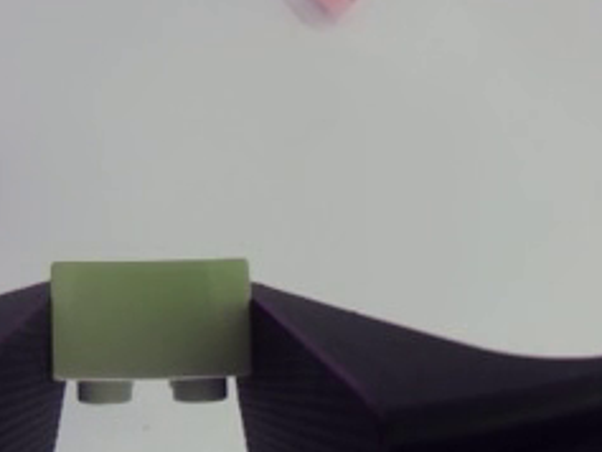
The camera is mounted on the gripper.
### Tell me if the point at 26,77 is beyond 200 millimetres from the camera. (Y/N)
Y

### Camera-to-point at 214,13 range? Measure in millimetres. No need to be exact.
roughly 322 millimetres

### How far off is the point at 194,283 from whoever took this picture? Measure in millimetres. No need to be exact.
roughly 90 millimetres

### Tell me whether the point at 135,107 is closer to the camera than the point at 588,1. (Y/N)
Y

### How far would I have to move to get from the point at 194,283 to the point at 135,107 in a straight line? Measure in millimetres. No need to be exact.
roughly 220 millimetres

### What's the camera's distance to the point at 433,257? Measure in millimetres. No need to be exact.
roughly 337 millimetres

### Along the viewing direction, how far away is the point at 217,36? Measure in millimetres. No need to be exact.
roughly 318 millimetres

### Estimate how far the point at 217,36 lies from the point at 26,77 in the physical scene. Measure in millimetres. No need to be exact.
roughly 112 millimetres

